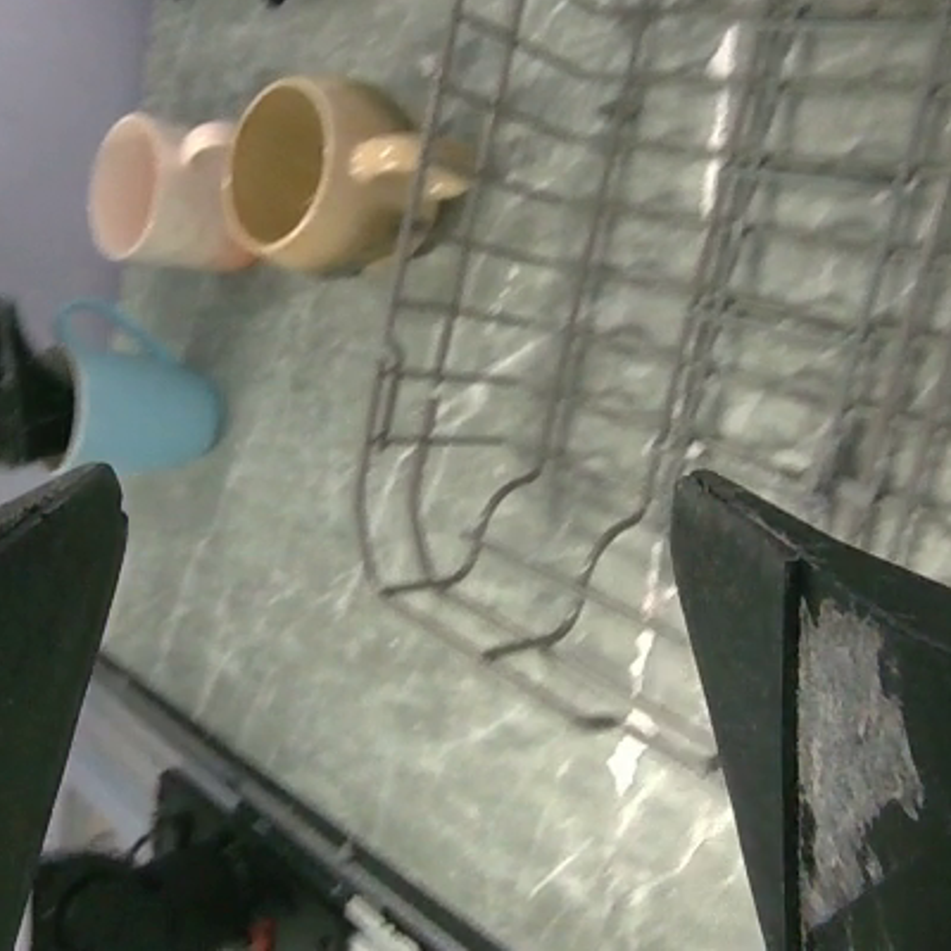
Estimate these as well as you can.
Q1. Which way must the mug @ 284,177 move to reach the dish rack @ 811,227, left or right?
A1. right

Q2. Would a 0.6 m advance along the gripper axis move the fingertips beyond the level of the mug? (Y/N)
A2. Y

